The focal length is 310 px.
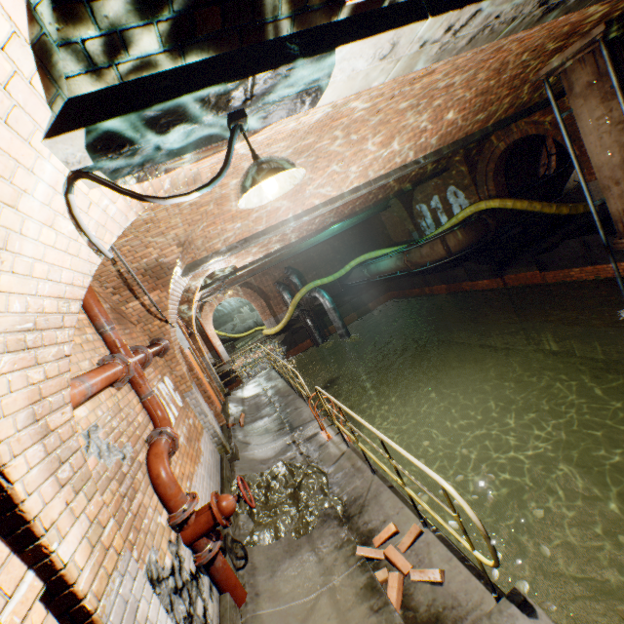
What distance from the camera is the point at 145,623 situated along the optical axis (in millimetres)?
1757

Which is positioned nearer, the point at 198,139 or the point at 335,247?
the point at 198,139

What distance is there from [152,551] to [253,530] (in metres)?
2.10

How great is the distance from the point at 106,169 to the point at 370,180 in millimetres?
6556

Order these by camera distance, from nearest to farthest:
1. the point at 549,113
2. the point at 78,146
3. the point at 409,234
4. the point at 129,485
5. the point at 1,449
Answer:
the point at 1,449 → the point at 78,146 → the point at 129,485 → the point at 549,113 → the point at 409,234

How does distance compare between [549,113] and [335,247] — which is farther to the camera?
[335,247]

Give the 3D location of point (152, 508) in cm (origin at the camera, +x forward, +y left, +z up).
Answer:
(288, 147, -182)

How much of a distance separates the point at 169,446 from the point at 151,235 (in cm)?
290

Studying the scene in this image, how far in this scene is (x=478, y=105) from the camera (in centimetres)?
680

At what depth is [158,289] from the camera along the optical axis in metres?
5.50

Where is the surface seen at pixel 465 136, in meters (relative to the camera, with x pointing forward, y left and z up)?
(8.14, -4.01, 4.59)

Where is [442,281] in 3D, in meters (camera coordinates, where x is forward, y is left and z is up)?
(16.25, -6.78, 1.60)

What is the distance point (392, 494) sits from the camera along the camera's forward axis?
4.27 metres

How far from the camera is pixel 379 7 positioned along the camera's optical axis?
1.87m

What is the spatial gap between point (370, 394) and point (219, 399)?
10663 millimetres

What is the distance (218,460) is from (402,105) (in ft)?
22.8

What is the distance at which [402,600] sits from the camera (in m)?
3.03

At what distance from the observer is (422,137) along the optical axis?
679 cm

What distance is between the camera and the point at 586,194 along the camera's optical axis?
24.0 feet

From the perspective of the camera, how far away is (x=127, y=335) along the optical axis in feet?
15.9

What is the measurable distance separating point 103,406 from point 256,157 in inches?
108

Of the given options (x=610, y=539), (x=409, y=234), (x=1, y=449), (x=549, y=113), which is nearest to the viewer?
(x=1, y=449)

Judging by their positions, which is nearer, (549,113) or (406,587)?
(406,587)
